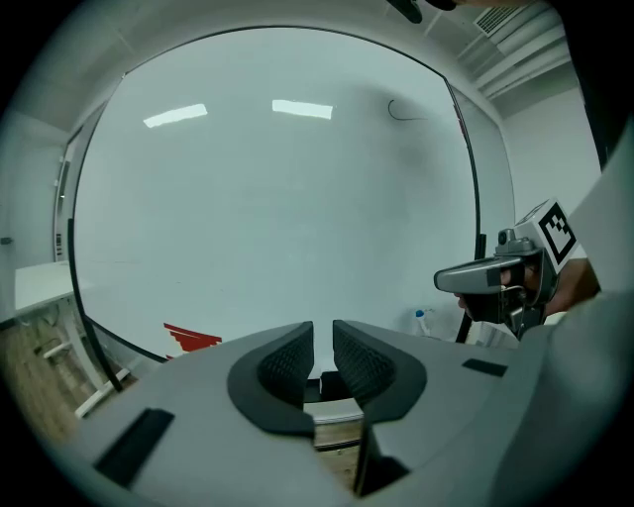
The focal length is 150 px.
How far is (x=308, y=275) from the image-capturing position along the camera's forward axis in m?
0.216

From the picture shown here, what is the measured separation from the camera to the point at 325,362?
0.234 m

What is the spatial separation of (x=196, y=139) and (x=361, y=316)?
1.318 feet

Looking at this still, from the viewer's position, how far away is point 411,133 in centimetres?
22.2

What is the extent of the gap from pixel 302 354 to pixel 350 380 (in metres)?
0.035

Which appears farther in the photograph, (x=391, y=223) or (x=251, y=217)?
(x=391, y=223)

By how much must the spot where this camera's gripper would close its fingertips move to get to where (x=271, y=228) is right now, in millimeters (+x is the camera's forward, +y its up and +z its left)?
(92, 86, 72)

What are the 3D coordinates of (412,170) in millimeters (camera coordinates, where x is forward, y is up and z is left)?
(229, 150, -173)

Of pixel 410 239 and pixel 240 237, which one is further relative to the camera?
pixel 410 239

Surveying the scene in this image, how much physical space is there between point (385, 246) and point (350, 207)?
0.282 ft

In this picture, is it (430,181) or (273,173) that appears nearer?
(273,173)

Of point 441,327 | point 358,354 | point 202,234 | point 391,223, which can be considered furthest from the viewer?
point 441,327

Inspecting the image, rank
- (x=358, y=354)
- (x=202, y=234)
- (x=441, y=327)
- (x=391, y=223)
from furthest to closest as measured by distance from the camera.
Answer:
(x=441, y=327) > (x=391, y=223) > (x=202, y=234) > (x=358, y=354)

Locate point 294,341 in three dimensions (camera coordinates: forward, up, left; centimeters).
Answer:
(8.0, -5.3, 1.4)

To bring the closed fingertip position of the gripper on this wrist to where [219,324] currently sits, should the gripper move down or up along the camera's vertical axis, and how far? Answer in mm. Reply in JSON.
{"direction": "down", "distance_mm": 63}

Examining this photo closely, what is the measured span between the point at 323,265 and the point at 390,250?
116 mm

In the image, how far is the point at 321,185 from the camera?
0.678 ft

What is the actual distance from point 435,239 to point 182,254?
0.442 meters

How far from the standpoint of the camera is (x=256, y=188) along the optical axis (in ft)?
0.632

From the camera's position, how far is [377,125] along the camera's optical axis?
21.0 centimetres

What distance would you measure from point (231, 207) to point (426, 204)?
331mm

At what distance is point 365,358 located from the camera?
64 mm

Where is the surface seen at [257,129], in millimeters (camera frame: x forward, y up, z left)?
(182, 188, 93)

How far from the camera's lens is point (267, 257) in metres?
0.204

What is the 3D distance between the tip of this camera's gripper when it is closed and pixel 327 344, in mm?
160

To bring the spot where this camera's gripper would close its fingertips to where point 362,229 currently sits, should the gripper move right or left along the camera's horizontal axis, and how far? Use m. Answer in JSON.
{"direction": "right", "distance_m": 0.059}

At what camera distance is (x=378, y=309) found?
24.1 cm
